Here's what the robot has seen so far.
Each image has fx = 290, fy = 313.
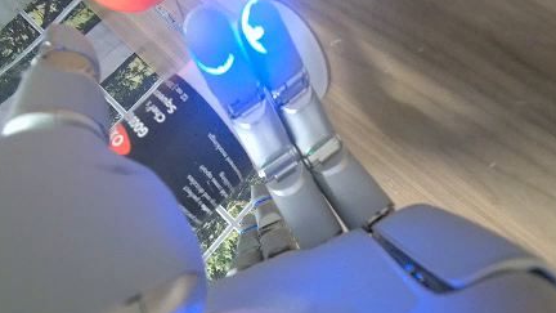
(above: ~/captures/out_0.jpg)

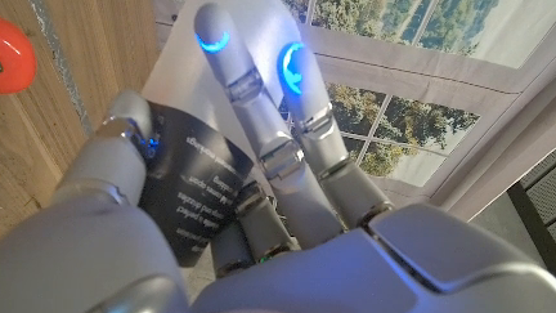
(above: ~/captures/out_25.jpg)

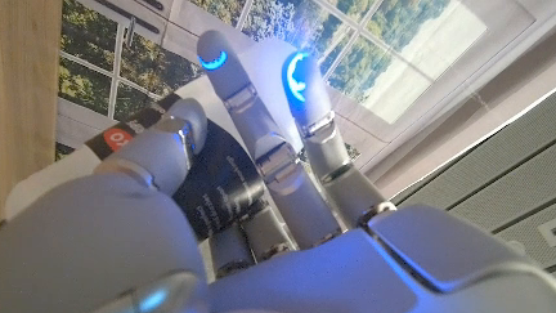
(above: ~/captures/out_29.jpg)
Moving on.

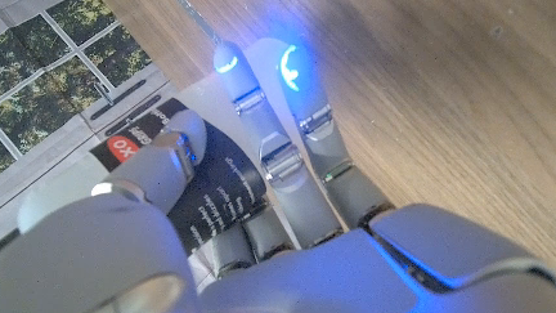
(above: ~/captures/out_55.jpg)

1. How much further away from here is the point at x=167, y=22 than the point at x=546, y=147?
28.3 cm
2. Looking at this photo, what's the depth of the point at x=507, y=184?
16.7 cm
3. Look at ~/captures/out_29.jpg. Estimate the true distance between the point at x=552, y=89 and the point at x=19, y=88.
97.8 cm
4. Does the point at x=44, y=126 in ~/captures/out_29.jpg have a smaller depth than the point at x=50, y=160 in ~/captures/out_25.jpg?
no
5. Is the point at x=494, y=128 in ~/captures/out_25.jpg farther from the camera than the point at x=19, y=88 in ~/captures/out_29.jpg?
yes
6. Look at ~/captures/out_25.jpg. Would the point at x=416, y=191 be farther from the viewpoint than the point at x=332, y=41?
yes
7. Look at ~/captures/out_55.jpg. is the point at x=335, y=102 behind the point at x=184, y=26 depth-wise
no
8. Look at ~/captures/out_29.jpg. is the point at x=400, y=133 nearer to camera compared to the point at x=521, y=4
no
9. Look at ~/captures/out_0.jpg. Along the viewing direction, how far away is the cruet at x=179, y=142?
12.4 cm
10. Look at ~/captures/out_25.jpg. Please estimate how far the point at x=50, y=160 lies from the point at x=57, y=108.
5.9 cm
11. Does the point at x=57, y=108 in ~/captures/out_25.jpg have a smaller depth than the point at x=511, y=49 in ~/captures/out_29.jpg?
yes
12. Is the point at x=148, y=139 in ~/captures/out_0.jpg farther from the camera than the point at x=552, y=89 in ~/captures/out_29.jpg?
no
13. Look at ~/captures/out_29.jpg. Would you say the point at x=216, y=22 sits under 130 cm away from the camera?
yes
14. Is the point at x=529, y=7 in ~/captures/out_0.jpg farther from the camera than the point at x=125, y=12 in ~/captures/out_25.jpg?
no
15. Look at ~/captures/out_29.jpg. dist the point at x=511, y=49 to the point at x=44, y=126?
96.6 cm
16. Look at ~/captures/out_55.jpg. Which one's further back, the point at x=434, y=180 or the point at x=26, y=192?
the point at x=26, y=192
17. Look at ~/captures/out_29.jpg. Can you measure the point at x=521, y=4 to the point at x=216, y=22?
52.7 cm
